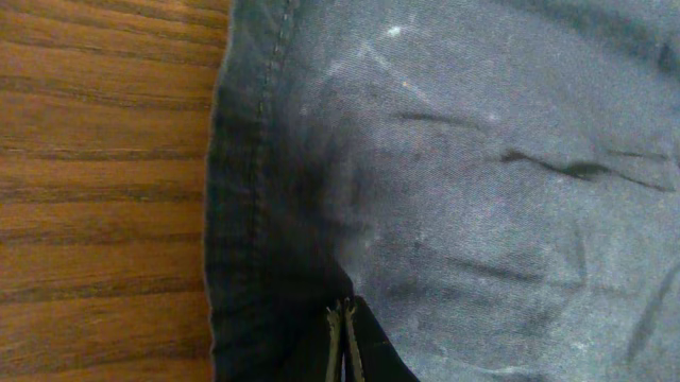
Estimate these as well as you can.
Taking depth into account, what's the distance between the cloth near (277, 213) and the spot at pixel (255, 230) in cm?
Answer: Approx. 0.7 cm
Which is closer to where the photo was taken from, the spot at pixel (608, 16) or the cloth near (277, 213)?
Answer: The cloth near (277, 213)
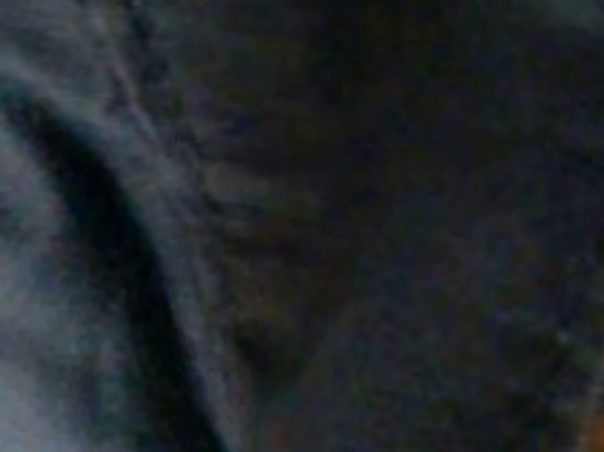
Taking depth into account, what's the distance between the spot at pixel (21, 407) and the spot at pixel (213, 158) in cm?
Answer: Approx. 3.9 cm
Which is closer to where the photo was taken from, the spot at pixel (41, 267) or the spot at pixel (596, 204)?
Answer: The spot at pixel (596, 204)
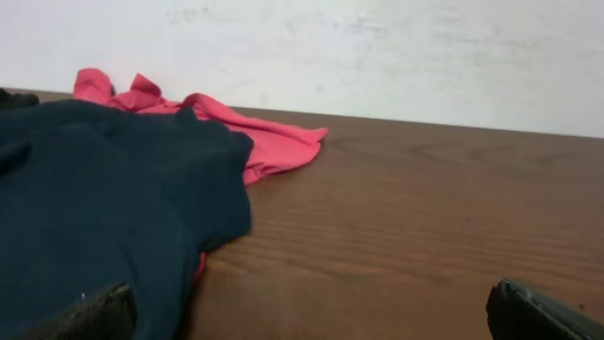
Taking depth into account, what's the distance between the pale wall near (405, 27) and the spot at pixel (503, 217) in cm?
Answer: Approx. 30.5 cm
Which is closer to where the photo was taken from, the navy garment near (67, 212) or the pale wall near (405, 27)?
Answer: The navy garment
